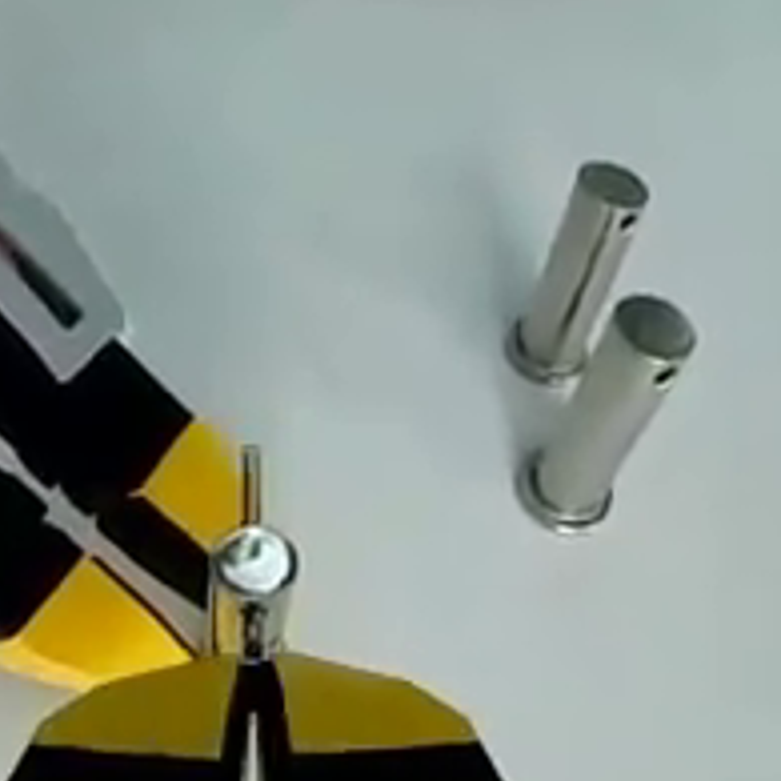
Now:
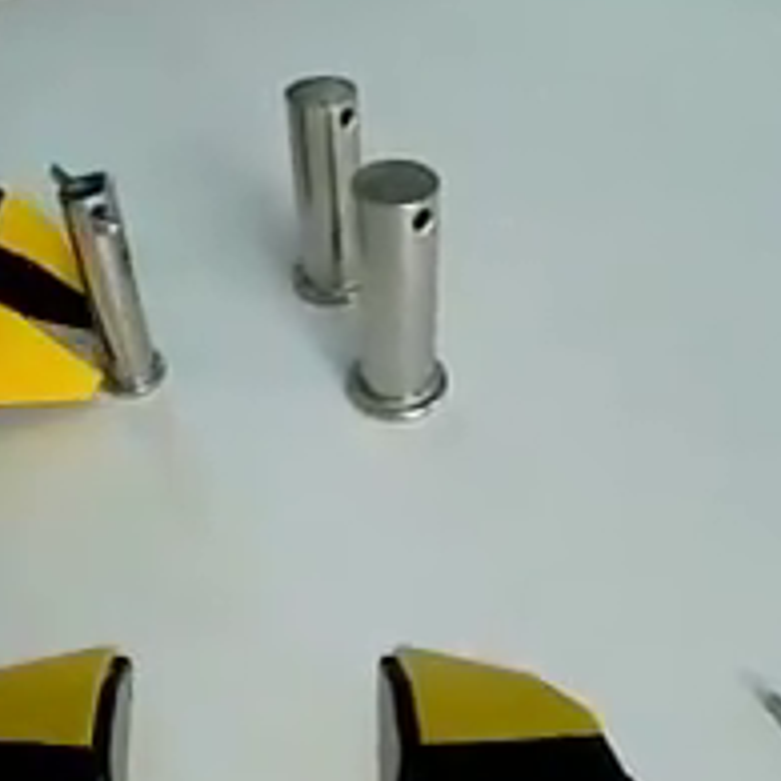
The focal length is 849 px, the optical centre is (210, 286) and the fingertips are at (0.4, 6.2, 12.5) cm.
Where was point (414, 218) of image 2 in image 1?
[658, 372]
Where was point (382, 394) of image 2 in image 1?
[547, 499]
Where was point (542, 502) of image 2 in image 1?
[640, 665]
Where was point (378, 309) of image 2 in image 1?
[584, 424]
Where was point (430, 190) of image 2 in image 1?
[684, 350]
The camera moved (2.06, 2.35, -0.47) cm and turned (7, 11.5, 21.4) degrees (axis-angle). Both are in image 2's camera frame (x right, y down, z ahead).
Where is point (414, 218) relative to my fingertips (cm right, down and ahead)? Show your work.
Match in image 1: (658, 372)
Lens distortion: noticeable, but triangulation still works here
With the camera's turn undone = (658, 372) rotated by (-7, -11.5, -21.4) degrees = (483, 337)
Parallax in y = 337 - 218 = 119 px
Pixels from centre = 337 - 286 = 51 px
Depth = (focal length * move down - pixels from centre * move ahead) / parallax = (849 * 2.35 - 51 * (-0.47)) / 119 = (1995.15 - (-23.97)) / 119 = 2019.12 / 119 = 17.0 cm
Right of the camera = (x - centre x) * depth / focal length = (414 - 210) * 17.0 / 849 = 4.1 cm
Down from the camera = (y - centre y) * depth / focal length = (218 - 286) * 17.0 / 849 = -1.4 cm
Offset = (right, down, depth) - fingertips = (4.1, -1.4, 17.0) - (0.4, 6.2, 12.5) = (3.7, -7.6, 4.5) cm
Would closing now pinch that exact spot? no
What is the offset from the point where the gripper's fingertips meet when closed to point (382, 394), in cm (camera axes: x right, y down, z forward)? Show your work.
Match in image 1: (547, 499)
Lens distortion: noticeable, but triangulation still works here
With the camera's turn undone = (547, 499) rotated by (-7, -11.5, -21.4) degrees = (442, 489)
Parallax in y = 489 - 394 = 95 px
Pixels from centre = 489 - 286 = 203 px
Depth = (focal length * move down - pixels from centre * move ahead) / parallax = (849 * 2.35 - 203 * (-0.47)) / 95 = (1995.15 - (-95.41)) / 95 = 2090.56 / 95 = 22.0 cm
Right of the camera: about 4.6 cm
Down from the camera: about 2.9 cm
Offset = (right, down, depth) - fingertips = (4.6, 2.9, 22.0) - (0.4, 6.2, 12.5) = (4.2, -3.3, 9.5) cm
Would closing now pinch that exact spot? no
